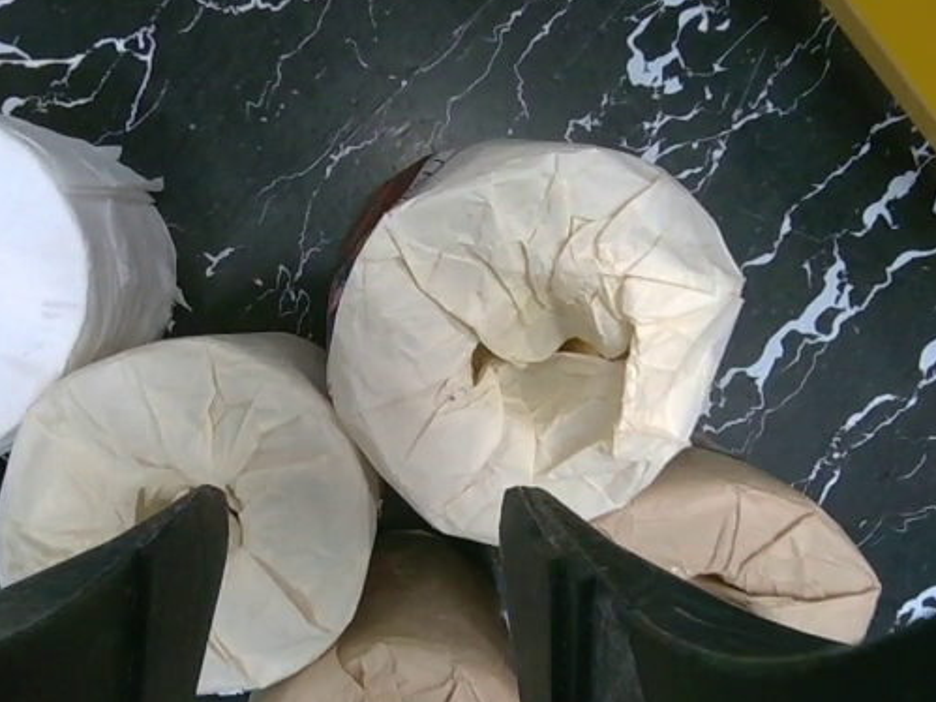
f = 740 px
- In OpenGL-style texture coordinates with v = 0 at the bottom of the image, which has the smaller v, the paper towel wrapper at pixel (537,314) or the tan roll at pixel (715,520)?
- the tan roll
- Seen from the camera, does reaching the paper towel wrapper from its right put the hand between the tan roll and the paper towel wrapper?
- yes
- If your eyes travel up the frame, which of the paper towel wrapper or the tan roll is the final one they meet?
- the paper towel wrapper
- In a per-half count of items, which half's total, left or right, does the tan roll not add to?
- left
